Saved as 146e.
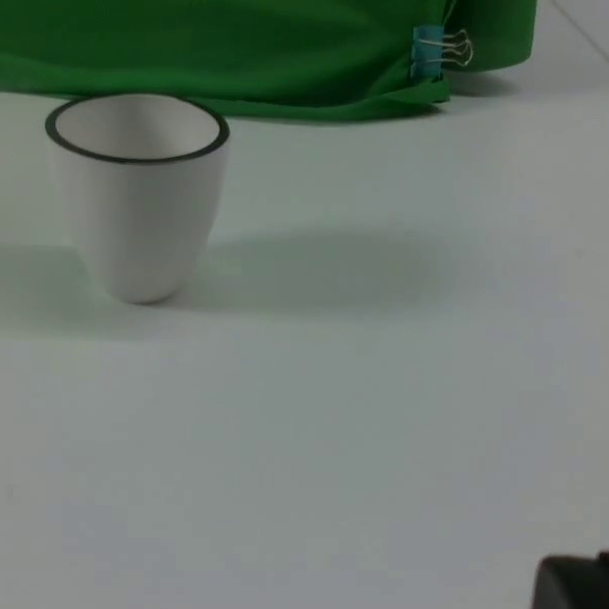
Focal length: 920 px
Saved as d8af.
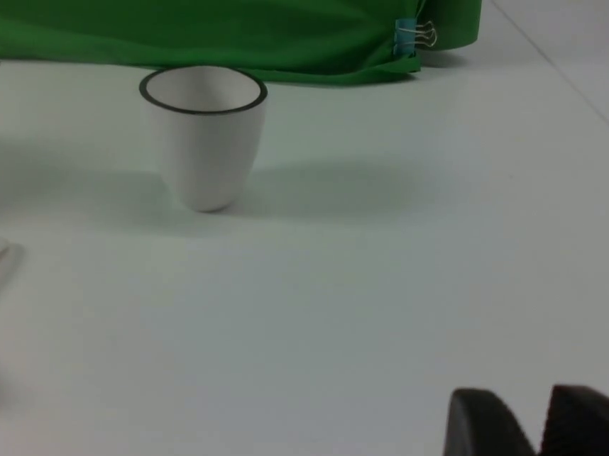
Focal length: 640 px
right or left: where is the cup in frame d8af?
left
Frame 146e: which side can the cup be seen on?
left
